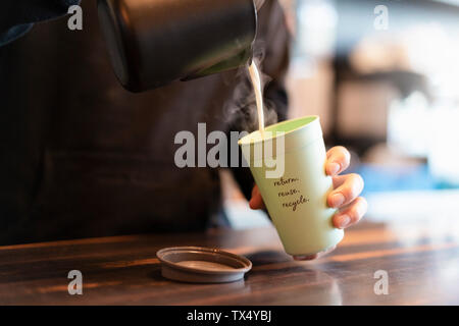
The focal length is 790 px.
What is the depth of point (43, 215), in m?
1.121
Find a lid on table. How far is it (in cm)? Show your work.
Location: (202, 265)
Edges: (159, 260), (250, 268)
Size in pixels = √((250 - 159)² + (268 - 260)²) = 91 px
True size ≈ 9.5 cm
Distance from the camera = focal length × true size / size in pixels = 790 × 9.5 / 91 = 82.5 cm
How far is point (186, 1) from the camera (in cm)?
71.3
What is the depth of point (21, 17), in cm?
77.1
